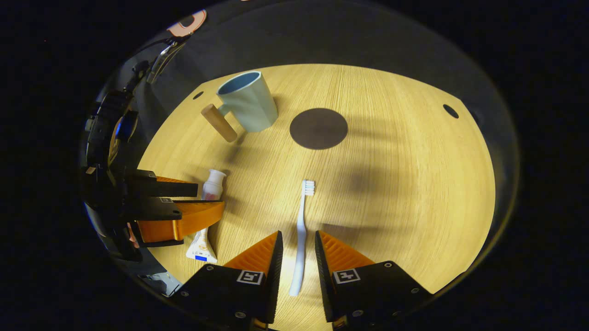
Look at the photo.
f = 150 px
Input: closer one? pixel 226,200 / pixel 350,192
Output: pixel 350,192
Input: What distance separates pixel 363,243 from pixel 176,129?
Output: 583 millimeters
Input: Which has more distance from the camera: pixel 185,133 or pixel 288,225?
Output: pixel 185,133
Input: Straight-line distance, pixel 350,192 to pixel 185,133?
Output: 440 millimeters
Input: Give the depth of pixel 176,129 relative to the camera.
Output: 348 millimeters
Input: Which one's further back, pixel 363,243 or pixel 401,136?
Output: pixel 401,136
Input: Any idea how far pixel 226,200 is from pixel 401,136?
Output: 312 millimeters
